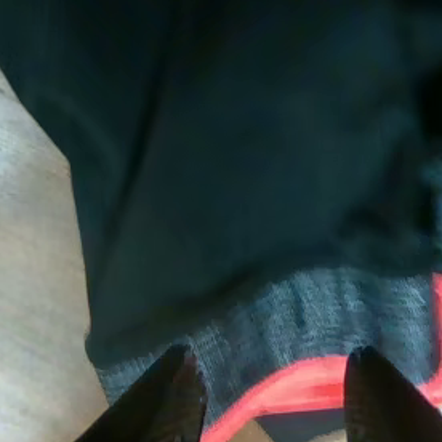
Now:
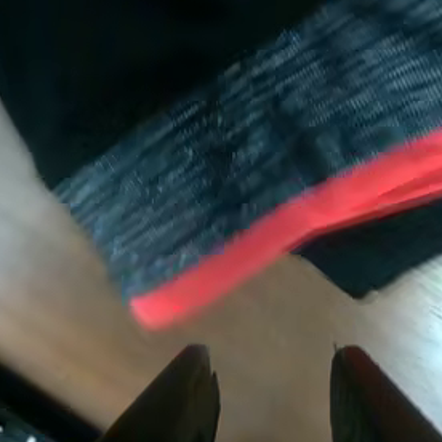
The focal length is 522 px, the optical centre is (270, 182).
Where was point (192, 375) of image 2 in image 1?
on the gripper
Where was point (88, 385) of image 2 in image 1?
out of view
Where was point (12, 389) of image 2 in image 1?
out of view
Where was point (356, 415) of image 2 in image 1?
on the gripper
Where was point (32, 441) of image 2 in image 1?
out of view
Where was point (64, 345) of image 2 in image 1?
out of view
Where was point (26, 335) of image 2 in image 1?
out of view
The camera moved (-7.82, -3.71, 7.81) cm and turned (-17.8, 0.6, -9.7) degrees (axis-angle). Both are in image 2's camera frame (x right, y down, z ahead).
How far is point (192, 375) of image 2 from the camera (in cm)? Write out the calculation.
In image 1: it moves with the camera, so can't triangulate
Estimated depth ≈ 7.8 cm
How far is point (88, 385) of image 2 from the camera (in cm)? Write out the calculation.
In image 1: out of view, so can't triangulate
Estimated depth ≈ 30.3 cm
